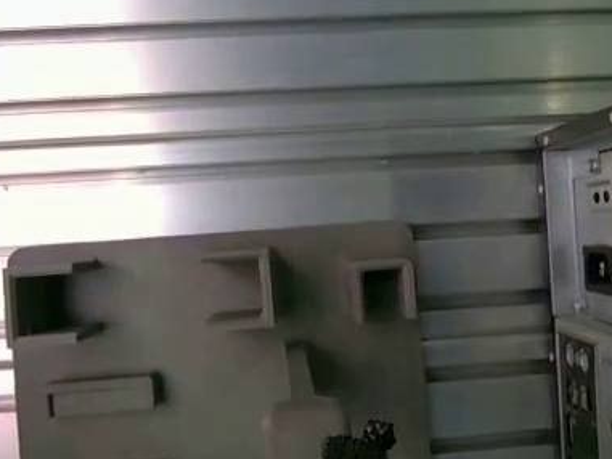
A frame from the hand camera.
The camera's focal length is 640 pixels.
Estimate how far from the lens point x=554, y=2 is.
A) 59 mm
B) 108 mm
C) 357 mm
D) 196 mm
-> C) 357 mm
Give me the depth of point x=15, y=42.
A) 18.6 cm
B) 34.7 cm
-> B) 34.7 cm
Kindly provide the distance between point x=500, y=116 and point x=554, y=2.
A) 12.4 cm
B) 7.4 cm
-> B) 7.4 cm
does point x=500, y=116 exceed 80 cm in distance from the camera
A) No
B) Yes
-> A) No
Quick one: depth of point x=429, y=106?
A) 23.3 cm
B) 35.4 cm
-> B) 35.4 cm
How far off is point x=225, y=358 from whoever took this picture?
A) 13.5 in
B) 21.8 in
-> A) 13.5 in
